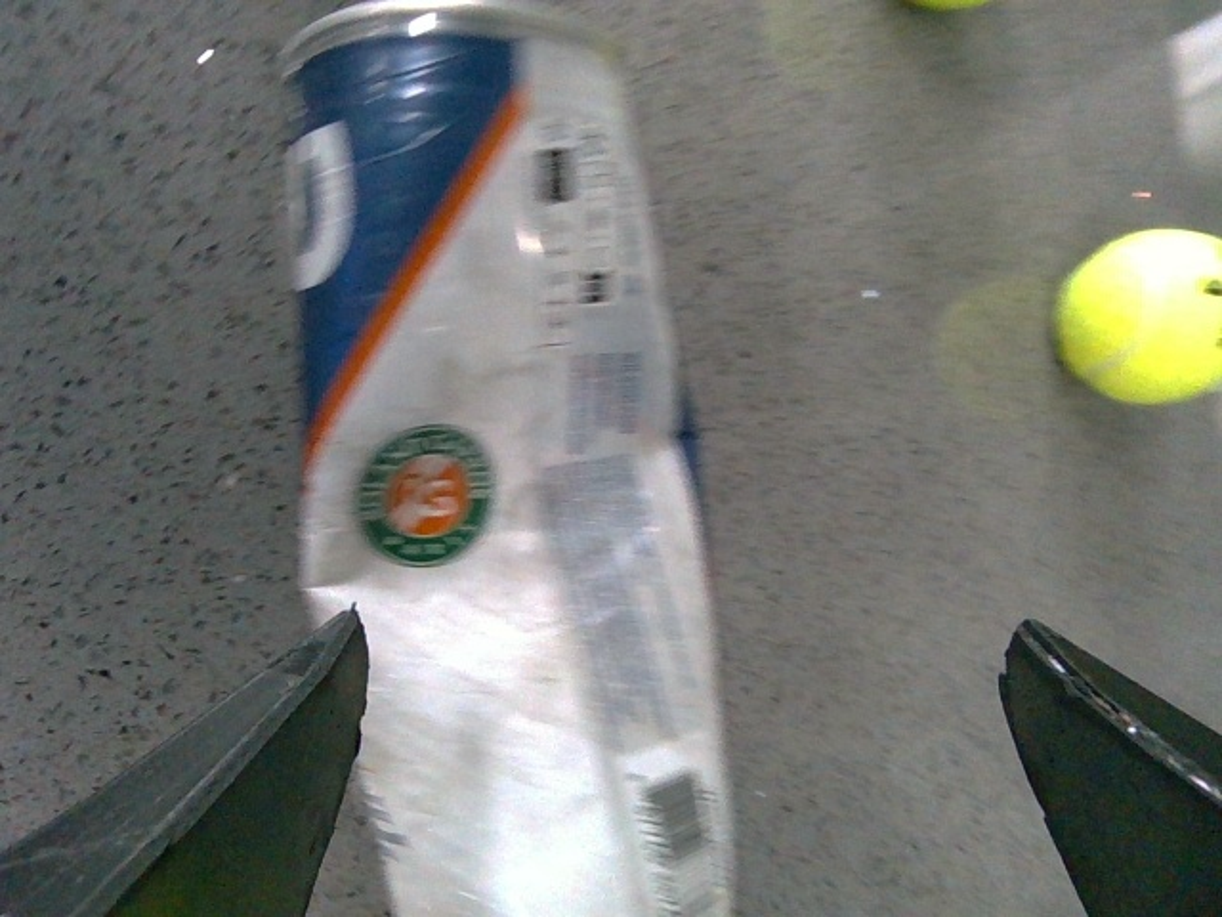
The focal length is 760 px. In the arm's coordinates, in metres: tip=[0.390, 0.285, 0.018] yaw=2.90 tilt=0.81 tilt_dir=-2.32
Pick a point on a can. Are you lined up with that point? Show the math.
Can: pixel (499, 480)
Going straight down, the gripper lands at: (518, 620)
Gap right in the picture ≈ -0.006 m
Gap up in the picture ≈ 0.027 m
Picture right, in the arm's axes = (cos(yaw), sin(yaw)) = (cos(2.90), sin(2.90)) = (-0.971, 0.239)
Picture up, in the arm's axes = (-sin(yaw), cos(yaw)) = (-0.239, -0.971)
Move = gap right · picture right + gap up · picture up = -0.006 · (-0.971, 0.239) + 0.027 · (-0.239, -0.971) = (-0.001, -0.028) m
Target = tip + move = (0.390, 0.285) + (-0.001, -0.028) = (0.389, 0.257) m
Distance to move = √((-0.001)² + (-0.028)²) = 0.028 m
Lined up (within 0.02 m)? 0.028 ≥ 0.02, so no
